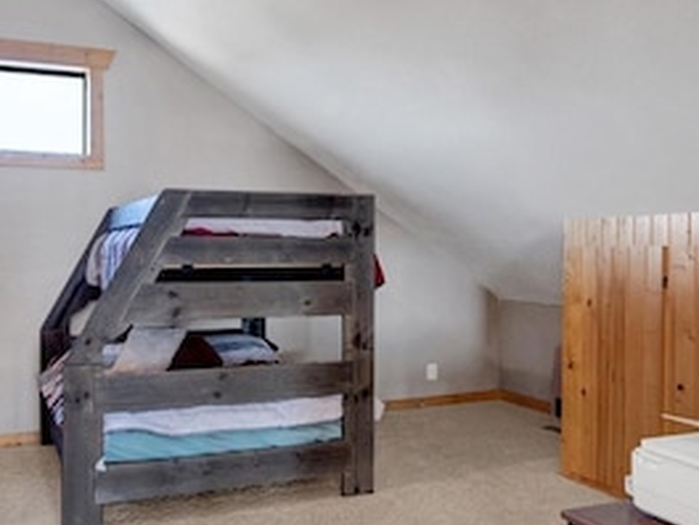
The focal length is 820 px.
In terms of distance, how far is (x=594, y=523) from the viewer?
146cm

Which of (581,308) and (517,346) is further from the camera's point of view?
(517,346)

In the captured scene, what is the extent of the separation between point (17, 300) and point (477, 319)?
3.23m

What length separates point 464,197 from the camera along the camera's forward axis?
4708mm

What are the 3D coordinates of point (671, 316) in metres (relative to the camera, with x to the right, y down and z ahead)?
(1.44, 0.24, 3.57)

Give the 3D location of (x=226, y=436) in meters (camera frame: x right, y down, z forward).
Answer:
(-0.53, 0.76, 3.67)

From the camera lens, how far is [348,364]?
3.86 metres

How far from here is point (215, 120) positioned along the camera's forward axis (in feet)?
18.3

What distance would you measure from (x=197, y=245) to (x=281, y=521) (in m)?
1.23

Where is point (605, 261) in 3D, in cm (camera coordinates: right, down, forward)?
(126, -1, 395)

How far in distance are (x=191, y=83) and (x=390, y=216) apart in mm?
1650

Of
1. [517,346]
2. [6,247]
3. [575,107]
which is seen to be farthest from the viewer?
[517,346]

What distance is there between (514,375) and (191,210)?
3447 millimetres

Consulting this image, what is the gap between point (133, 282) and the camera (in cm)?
345

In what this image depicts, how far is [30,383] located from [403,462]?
91.8 inches

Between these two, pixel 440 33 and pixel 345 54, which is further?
pixel 345 54

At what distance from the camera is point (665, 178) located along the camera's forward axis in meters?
3.26

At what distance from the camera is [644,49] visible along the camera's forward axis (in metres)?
2.64

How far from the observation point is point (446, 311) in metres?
6.22

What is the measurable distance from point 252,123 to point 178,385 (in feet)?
8.56

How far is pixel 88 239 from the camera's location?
5280mm

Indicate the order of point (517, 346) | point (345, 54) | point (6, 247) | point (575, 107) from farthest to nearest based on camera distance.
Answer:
point (517, 346) → point (6, 247) → point (345, 54) → point (575, 107)
